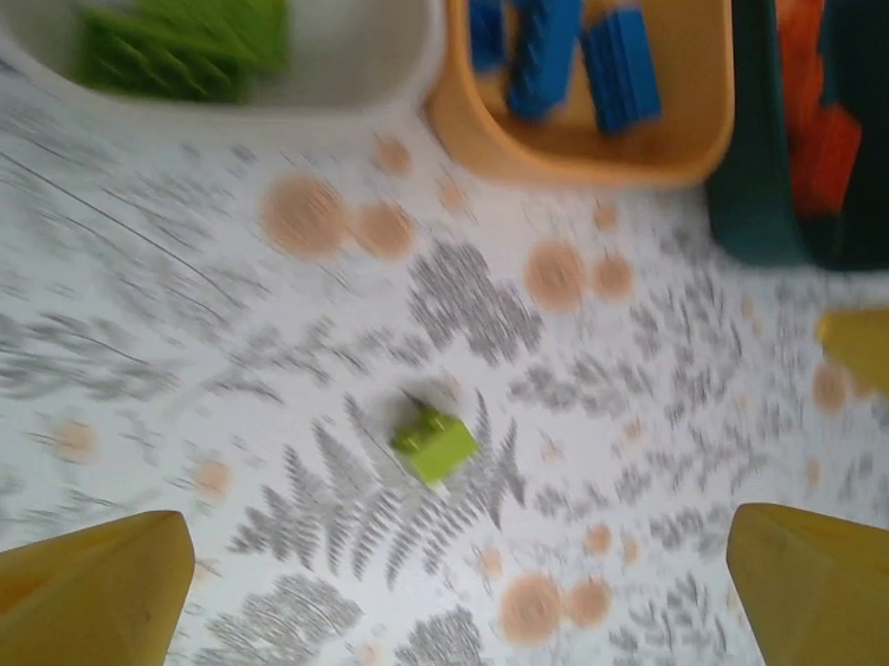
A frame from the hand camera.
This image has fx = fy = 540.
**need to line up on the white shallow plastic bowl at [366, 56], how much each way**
You'd go 0.045 meters left and 0.080 meters up.

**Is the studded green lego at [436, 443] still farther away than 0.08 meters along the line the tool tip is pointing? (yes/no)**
yes

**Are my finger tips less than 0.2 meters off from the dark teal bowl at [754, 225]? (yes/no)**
no

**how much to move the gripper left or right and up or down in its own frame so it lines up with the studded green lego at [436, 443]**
You'd move 0.008 meters left and 0.087 meters down.

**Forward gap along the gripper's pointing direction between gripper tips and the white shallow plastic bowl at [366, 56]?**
Still 0.241 meters.

